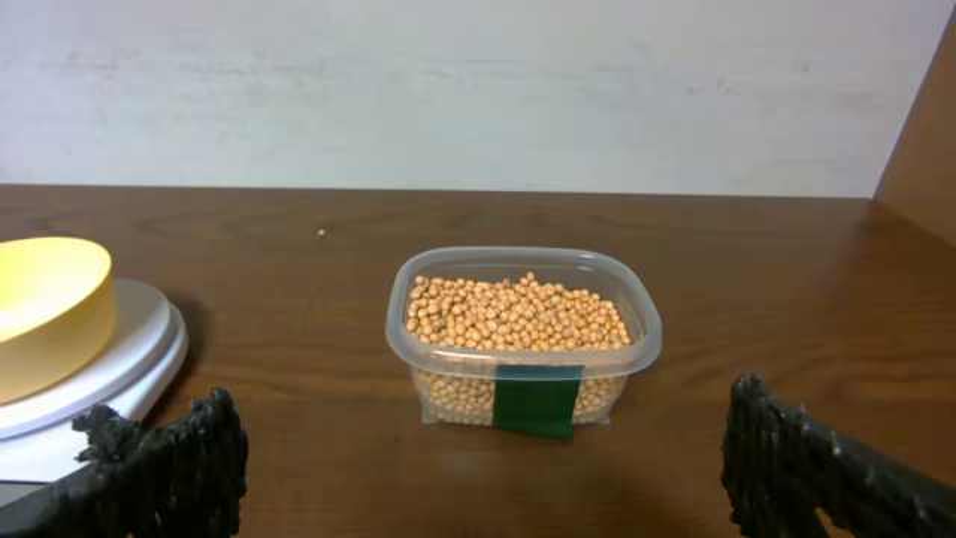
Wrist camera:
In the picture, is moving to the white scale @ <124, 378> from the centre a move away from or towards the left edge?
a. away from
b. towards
b
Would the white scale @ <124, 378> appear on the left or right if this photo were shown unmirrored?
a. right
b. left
b
